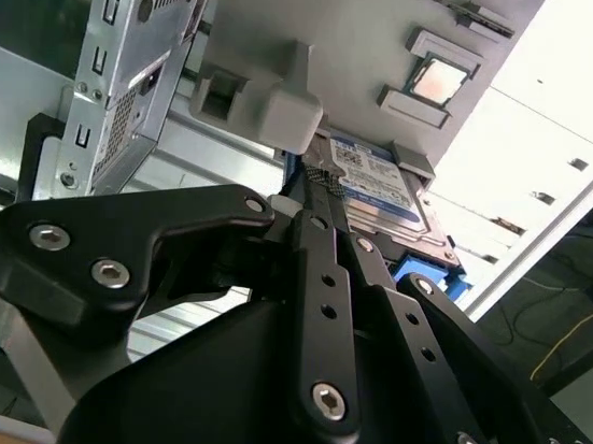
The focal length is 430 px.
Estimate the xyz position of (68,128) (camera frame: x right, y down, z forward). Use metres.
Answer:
(-0.105, -0.043, 0.192)

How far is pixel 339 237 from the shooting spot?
0.129 metres

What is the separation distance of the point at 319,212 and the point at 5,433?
1.809 metres

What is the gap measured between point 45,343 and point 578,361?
2101mm

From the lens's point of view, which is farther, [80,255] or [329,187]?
[329,187]

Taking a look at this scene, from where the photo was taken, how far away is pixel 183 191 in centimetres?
10.3

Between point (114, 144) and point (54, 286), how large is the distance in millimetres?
255

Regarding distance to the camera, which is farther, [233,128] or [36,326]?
[233,128]

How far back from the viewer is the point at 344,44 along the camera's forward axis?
32.5 centimetres

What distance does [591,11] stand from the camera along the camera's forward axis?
317 mm

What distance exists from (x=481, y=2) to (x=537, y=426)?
312 mm

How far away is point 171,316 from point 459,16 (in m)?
0.418

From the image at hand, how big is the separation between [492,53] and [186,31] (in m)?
0.227

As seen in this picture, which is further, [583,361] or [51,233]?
[583,361]

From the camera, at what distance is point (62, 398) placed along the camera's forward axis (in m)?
0.062

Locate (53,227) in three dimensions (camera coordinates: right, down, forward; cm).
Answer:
(-4.3, 0.1, 7.4)

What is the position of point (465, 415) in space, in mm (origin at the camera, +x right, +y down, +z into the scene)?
(29, 33, 73)

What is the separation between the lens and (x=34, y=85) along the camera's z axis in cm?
19.4

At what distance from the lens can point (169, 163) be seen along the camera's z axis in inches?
15.40

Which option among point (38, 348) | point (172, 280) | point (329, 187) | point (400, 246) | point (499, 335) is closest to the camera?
point (38, 348)

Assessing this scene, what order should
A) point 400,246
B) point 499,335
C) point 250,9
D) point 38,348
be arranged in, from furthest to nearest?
point 499,335, point 250,9, point 400,246, point 38,348

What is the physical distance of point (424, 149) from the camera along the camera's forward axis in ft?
1.215

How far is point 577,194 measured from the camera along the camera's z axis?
400mm
